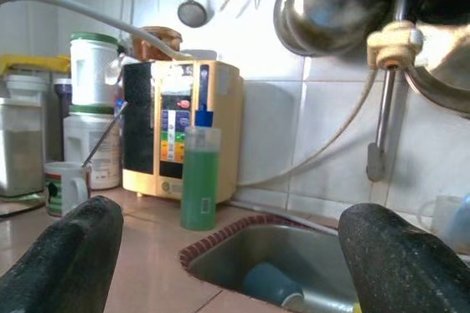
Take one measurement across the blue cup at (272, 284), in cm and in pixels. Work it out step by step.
Physical size ≈ 10.5 cm
Endpoints: (246, 275), (302, 294)
Size in pixels = √((302 − 246)² + (294 − 275)²) = 59 px
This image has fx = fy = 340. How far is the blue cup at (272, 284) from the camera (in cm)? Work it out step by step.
Depth = focal length × physical size ÷ size in pixels = 340 × 10.5 ÷ 59 = 60.5 cm
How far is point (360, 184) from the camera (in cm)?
67.6
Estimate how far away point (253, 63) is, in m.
0.755
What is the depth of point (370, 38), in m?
0.458
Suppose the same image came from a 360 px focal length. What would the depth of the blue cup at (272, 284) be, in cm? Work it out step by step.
Depth = focal length × physical size ÷ size in pixels = 360 × 10.5 ÷ 59 = 64.1 cm
